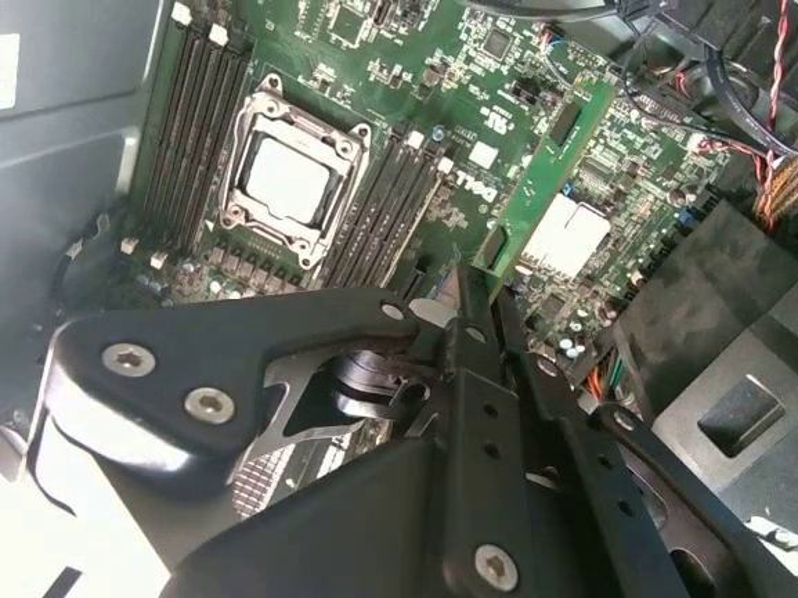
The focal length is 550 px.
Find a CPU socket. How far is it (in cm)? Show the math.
Position in the image: (296, 169)
Opposite edges: (233, 142), (351, 203)
Span in the image = sqrt((351 - 233)^2 + (203 - 142)^2) = 133 px
Real span: about 7.7 cm
Distance from the camera = focal length * real span / span in the image = 550 * 7.7 / 133 = 31.8 cm
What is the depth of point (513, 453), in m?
0.088
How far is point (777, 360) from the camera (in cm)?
21.5
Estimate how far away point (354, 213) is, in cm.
34.0
